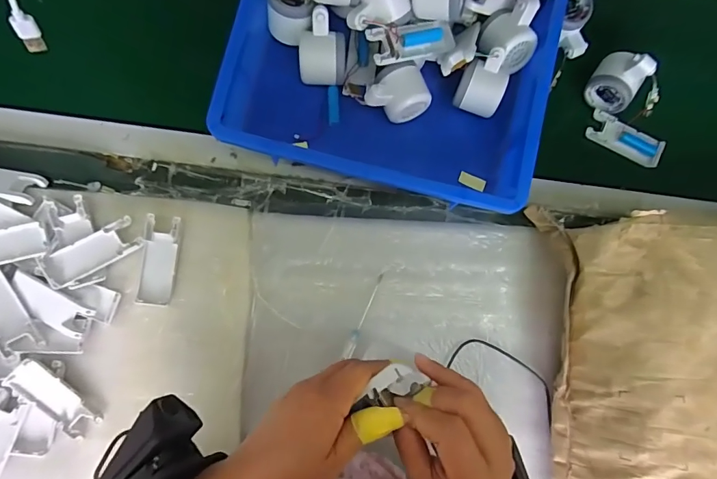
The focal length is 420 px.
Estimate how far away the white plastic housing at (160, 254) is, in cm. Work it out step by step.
Opposite edges: (154, 214), (143, 304)
True size ≈ 10.5 cm
Apparent size = sqrt((154 - 143)^2 + (304 - 214)^2) = 91 px
Distance from the camera = focal length * true size / apparent size = 420 * 10.5 / 91 = 48.5 cm
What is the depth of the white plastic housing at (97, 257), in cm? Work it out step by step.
Opposite edges: (49, 283), (140, 237)
True size ≈ 11.7 cm
Apparent size = sqrt((140 - 49)^2 + (283 - 237)^2) = 102 px
Distance from the camera = focal length * true size / apparent size = 420 * 11.7 / 102 = 48.2 cm
